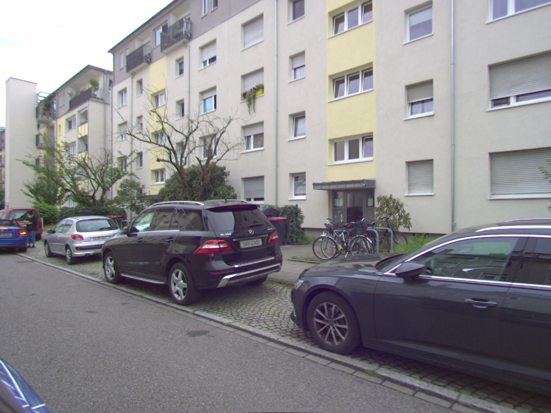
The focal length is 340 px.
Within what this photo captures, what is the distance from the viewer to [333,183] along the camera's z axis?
13.6 m

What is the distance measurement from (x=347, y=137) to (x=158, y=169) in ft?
50.4

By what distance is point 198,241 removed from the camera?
5614mm

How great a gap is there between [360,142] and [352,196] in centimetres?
317

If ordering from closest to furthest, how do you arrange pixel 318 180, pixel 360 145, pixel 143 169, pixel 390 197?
pixel 390 197, pixel 360 145, pixel 318 180, pixel 143 169

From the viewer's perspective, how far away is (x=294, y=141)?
16.1 meters

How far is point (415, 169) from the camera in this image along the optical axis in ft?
41.0

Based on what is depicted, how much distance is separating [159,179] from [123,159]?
9.40ft

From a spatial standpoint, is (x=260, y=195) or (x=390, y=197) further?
(x=260, y=195)

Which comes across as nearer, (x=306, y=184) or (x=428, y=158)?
(x=428, y=158)

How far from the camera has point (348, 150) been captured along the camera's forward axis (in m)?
14.6

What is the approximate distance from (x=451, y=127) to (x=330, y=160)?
5.06 metres

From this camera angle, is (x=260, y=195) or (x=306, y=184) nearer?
(x=306, y=184)

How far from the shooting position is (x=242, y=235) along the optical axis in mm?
5955

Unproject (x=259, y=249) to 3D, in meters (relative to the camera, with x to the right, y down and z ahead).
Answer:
(-0.27, 0.73, 6.10)

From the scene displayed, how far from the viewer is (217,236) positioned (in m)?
5.66

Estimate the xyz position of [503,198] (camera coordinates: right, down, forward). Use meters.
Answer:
(7.04, -0.24, 10.41)

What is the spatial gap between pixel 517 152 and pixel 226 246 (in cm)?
975

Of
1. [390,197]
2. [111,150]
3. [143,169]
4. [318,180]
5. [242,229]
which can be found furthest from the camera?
[111,150]

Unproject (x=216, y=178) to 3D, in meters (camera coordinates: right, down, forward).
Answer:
(-2.89, -1.32, 17.03)

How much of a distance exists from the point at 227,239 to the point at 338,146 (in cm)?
1096

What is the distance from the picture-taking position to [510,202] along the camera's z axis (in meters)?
10.3

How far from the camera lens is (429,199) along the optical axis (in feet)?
39.2
